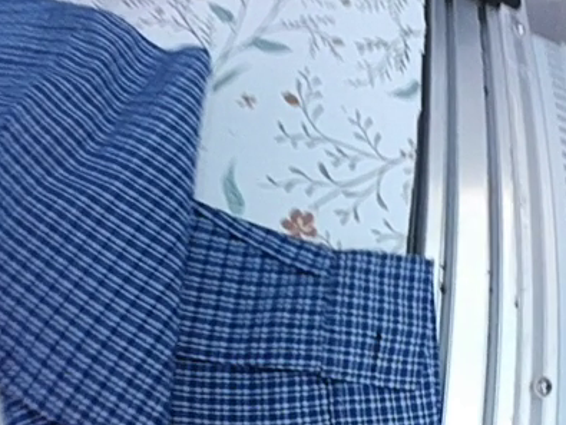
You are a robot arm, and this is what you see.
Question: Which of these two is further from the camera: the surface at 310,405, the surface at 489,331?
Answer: the surface at 489,331

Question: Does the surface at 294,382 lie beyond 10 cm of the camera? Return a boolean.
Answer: true

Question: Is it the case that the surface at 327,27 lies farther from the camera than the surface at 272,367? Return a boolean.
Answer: true

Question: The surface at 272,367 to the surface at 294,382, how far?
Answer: 1.2 cm

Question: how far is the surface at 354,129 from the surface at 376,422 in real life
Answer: 16.0 cm

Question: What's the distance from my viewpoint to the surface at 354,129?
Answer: 27.6 cm

